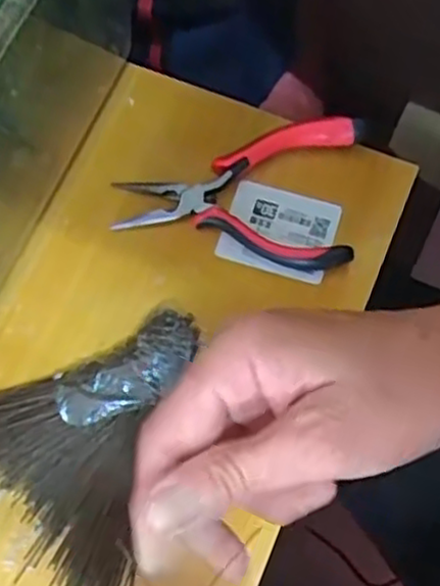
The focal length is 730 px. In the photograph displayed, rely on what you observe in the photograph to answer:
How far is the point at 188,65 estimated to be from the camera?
68.4 centimetres

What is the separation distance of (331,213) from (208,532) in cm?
21.7

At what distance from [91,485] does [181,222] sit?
0.145 meters

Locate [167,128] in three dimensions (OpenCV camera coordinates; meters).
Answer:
(-0.030, -0.098, 0.447)

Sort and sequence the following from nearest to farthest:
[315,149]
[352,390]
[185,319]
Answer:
[352,390], [185,319], [315,149]

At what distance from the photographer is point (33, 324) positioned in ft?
1.262

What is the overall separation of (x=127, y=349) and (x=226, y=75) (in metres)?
0.420

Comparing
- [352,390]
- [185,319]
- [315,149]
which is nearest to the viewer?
[352,390]

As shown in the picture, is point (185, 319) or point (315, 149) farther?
point (315, 149)

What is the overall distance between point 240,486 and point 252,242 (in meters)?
0.194

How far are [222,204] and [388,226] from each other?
3.70 inches

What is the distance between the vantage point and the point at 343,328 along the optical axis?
0.737ft

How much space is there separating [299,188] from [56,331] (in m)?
0.153

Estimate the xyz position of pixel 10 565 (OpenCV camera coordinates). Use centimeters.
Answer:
(-9.7, 12.6, 33.9)

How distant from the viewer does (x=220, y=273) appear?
1.298 ft

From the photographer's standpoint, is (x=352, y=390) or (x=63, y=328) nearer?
(x=352, y=390)

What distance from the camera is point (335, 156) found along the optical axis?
0.413 meters

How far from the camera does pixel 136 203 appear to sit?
40.6cm

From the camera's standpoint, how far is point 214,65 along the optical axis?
2.285 ft

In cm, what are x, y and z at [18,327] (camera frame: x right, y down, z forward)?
(-10.3, 1.8, 38.3)

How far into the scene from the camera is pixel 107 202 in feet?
1.349

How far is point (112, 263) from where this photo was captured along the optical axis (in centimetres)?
39.9

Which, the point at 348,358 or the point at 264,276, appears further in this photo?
the point at 264,276
